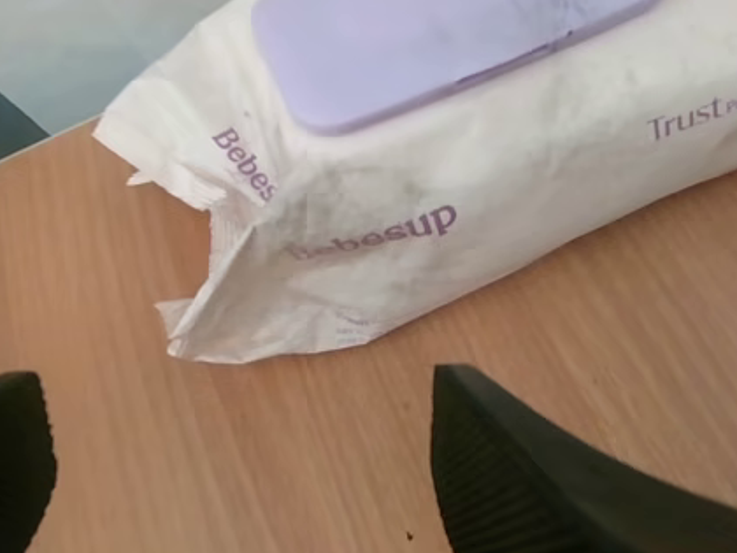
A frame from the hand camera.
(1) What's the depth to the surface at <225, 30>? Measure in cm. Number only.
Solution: 21
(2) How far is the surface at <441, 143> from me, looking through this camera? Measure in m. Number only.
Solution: 0.18
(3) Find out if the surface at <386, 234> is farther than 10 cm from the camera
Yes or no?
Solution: Yes.
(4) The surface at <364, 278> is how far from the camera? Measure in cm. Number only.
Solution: 20
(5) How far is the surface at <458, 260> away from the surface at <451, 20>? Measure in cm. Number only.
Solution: 7
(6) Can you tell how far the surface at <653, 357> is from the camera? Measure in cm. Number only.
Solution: 22
